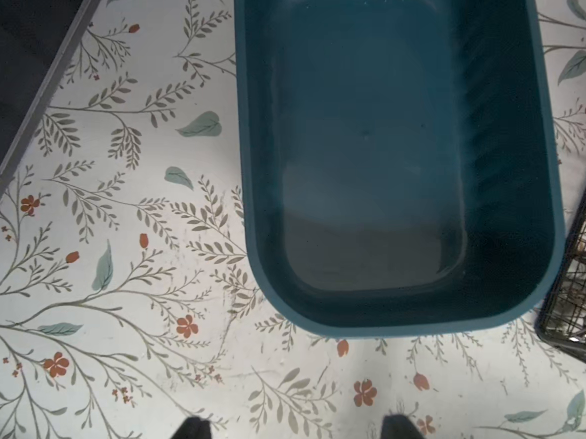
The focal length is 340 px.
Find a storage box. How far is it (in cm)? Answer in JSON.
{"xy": [487, 98], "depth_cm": 21.9}
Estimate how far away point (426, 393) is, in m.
0.23
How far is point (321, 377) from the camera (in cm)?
22.6
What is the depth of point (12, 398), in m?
0.22
